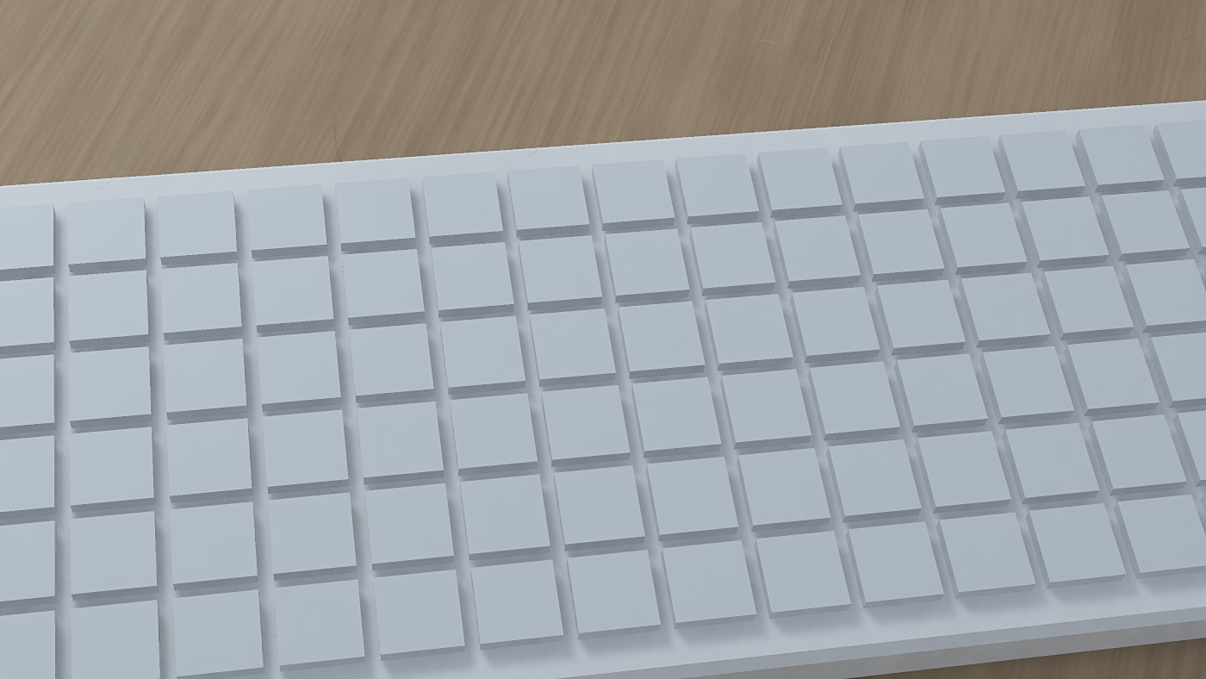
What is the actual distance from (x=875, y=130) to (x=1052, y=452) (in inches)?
3.55

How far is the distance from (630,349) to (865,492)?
0.188 feet

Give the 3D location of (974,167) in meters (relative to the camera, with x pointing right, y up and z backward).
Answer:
(0.084, 0.039, -0.443)

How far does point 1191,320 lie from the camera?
42.5 centimetres

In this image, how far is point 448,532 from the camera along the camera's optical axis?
384 mm

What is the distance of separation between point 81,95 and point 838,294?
182 millimetres

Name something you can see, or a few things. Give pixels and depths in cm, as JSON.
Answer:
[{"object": "keyboard", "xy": [613, 407], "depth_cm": 40.2}]

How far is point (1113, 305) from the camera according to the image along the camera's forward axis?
0.426 m

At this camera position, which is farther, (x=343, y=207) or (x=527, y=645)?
(x=343, y=207)

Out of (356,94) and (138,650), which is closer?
(138,650)

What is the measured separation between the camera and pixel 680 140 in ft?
1.457

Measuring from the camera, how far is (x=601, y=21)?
1.573 feet

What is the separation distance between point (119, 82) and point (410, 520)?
142 millimetres

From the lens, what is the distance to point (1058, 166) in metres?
0.445

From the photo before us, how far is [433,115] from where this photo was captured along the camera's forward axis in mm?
460

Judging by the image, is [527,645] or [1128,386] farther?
[1128,386]

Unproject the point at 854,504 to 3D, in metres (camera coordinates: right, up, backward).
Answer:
(0.051, -0.033, -0.394)

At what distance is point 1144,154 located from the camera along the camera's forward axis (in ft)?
1.472
